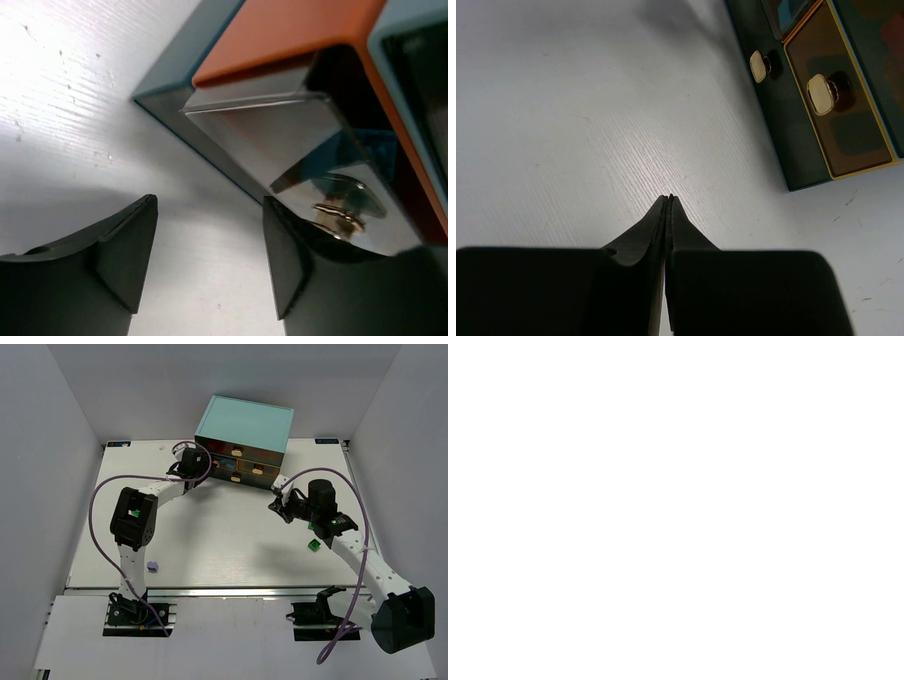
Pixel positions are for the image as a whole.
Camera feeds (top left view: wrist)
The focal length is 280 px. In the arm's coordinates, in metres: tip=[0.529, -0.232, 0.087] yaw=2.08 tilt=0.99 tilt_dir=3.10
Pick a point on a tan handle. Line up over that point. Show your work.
Tan handle: at (340, 210)
Where the gripper would land: (157, 187)
Gap right in the picture ≈ 0.029 m
Gap up in the picture ≈ 0.002 m
Picture right, in the arm's axes = (cos(yaw), sin(yaw)) = (cos(2.08), sin(2.08)) = (-0.487, 0.873)
Picture up, in the arm's axes = (-sin(yaw), cos(yaw)) = (-0.873, -0.487)
Move = gap right × picture right + gap up × picture up = 0.029 × (-0.487, 0.873) + 0.002 × (-0.873, -0.487) = (-0.016, 0.024) m
New position = tip + move = (0.529, -0.232) + (-0.016, 0.024) = (0.513, -0.208) m
Distance to move = √((-0.016)² + 0.024²) = 0.029 m
Lined up before moving (within 0.02 m)? 0.029 ≥ 0.02, so no
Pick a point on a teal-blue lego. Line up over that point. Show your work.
Teal-blue lego: at (367, 150)
Where the gripper would land: (157, 187)
Gap right in the picture ≈ 0.002 m
Gap up in the picture ≈ 0.029 m
Picture right, in the arm's axes = (cos(yaw), sin(yaw)) = (cos(2.08), sin(2.08)) = (-0.487, 0.873)
Picture up, in the arm's axes = (-sin(yaw), cos(yaw)) = (-0.873, -0.487)
Move = gap right × picture right + gap up × picture up = 0.002 × (-0.487, 0.873) + 0.029 × (-0.873, -0.487) = (-0.026, -0.012) m
New position = tip + move = (0.529, -0.232) + (-0.026, -0.012) = (0.503, -0.244) m
Distance to move = √((-0.026)² + (-0.012)²) = 0.029 m
Lined up before moving (within 0.02 m)? 0.029 ≥ 0.02, so no
